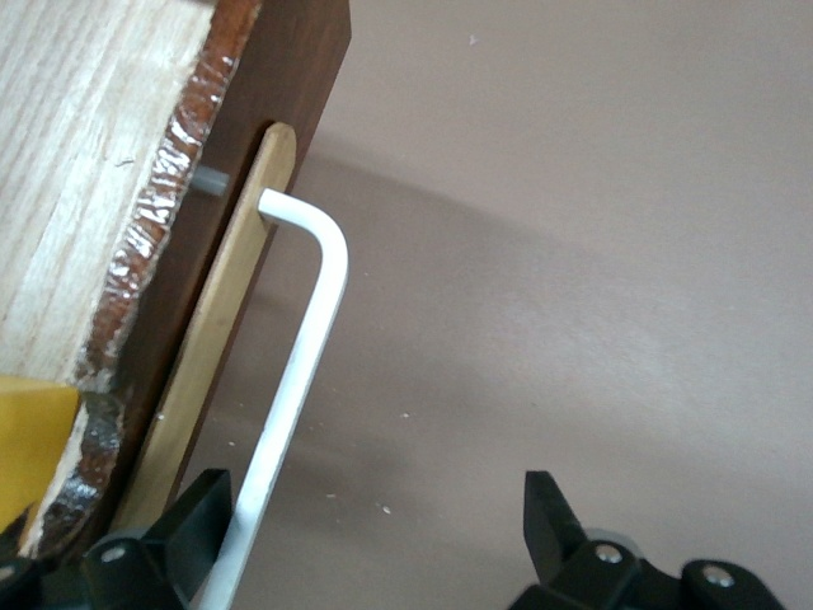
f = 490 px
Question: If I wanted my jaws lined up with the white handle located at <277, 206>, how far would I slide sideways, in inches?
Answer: left: 1.2

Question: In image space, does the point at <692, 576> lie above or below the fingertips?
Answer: below

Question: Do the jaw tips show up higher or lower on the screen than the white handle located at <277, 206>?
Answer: lower

